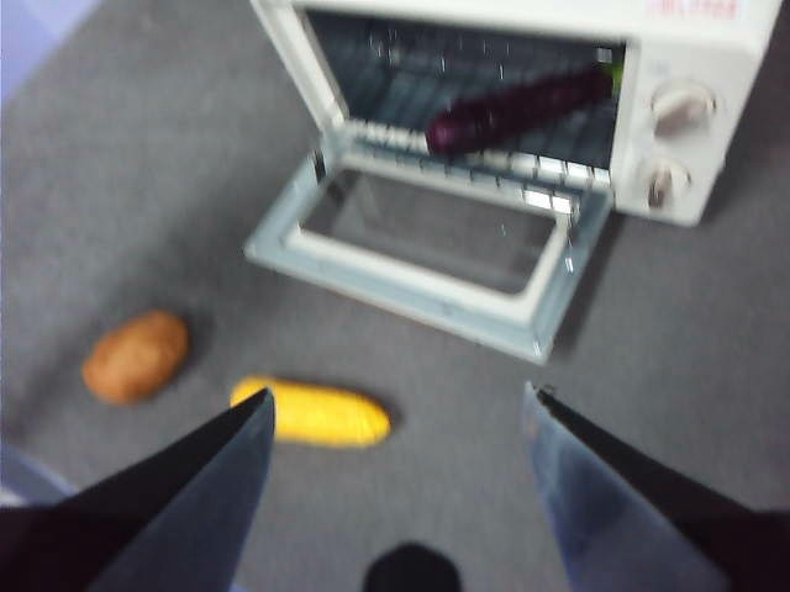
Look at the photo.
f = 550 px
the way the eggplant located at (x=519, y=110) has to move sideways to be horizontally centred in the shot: left.
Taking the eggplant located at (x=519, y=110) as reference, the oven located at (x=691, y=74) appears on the right side in the photo.
